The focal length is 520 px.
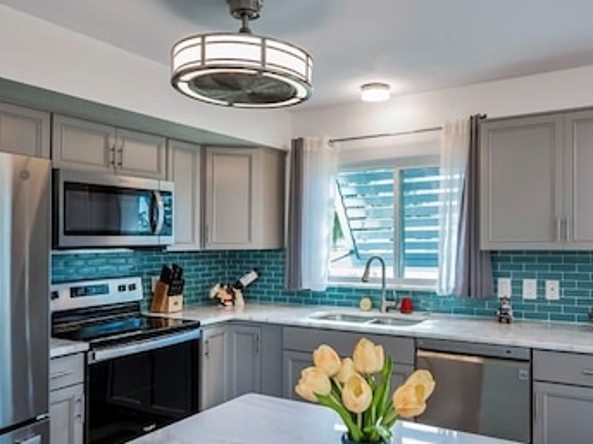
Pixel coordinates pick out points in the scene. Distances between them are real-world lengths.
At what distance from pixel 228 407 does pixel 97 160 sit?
1.90 metres

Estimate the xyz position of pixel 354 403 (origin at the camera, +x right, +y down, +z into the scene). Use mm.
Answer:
(104, 321, 906)

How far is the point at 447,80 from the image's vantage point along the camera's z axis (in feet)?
10.6

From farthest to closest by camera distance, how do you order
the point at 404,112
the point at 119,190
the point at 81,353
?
the point at 404,112, the point at 119,190, the point at 81,353

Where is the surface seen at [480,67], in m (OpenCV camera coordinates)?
(1.08, -0.90, 3.00)

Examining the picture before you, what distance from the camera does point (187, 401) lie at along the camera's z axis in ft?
10.4

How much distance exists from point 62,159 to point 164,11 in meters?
1.04

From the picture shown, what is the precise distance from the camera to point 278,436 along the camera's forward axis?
1.44 metres

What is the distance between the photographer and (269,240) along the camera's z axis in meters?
3.99

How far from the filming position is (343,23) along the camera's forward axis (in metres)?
2.46

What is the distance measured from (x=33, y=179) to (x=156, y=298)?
5.24 feet

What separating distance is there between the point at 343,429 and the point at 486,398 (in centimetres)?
143

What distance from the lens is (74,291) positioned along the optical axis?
326cm

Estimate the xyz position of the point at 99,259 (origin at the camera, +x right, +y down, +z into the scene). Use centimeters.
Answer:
(-123, 24, 347)

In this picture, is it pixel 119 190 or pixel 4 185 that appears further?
pixel 119 190

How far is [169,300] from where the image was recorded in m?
3.70

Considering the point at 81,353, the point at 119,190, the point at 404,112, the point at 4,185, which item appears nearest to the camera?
the point at 4,185

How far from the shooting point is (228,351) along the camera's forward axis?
139 inches

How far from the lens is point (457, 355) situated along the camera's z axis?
2.71 meters

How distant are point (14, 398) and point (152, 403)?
35.0 inches

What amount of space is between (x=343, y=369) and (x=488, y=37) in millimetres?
2180

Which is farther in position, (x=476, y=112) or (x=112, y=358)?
(x=476, y=112)

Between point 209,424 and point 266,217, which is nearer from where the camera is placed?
point 209,424
